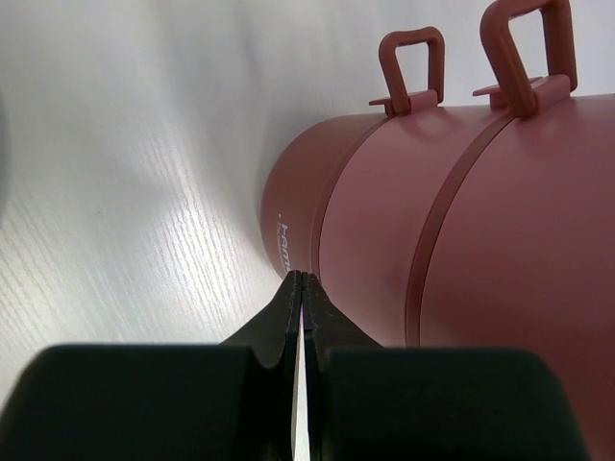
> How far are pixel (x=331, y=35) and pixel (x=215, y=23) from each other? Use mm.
About 83 mm, straight-line.
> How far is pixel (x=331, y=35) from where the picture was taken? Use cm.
The camera is 26.6 cm from pixel (x=331, y=35).
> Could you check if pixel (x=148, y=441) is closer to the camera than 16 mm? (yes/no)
No.
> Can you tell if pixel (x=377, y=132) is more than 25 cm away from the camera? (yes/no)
No.
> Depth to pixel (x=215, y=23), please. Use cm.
Approximately 22.7 cm.
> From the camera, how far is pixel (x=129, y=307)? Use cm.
Roughly 24.2 cm.
